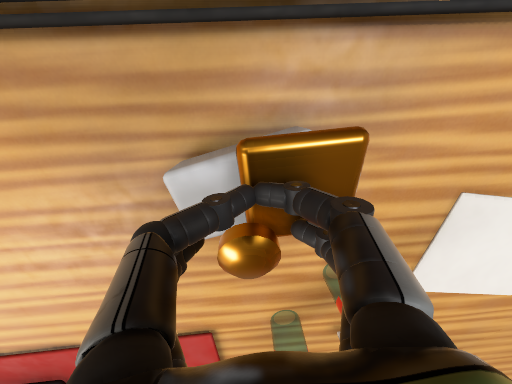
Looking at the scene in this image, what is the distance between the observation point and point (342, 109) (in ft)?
0.716

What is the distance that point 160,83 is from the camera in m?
0.198

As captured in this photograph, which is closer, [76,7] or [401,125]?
[76,7]

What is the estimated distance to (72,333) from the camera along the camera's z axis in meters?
0.355

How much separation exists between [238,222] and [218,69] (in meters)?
0.169

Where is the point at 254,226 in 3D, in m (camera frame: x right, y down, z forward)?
(-0.001, 0.027, 0.141)

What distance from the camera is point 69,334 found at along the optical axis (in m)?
0.355

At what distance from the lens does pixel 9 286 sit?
0.982 feet

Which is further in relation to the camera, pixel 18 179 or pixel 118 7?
pixel 18 179

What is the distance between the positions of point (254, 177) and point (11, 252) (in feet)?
1.354

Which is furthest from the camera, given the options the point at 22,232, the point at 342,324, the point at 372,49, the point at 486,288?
the point at 486,288

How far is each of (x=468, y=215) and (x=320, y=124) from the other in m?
0.292

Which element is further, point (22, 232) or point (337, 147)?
point (22, 232)

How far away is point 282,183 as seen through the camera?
0.374 ft

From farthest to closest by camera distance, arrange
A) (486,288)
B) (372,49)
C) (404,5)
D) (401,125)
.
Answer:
1. (486,288)
2. (401,125)
3. (372,49)
4. (404,5)

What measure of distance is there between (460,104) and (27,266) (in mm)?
659

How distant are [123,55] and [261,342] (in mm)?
542

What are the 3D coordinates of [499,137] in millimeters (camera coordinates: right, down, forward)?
(328, -73, 243)

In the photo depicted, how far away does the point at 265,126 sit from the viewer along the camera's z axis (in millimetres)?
221

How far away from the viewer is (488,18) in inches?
7.50

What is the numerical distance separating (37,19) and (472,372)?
0.318 meters

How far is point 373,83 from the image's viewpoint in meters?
0.209

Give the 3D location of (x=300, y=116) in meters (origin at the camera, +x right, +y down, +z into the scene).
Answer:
(0.054, -0.092, 0.219)
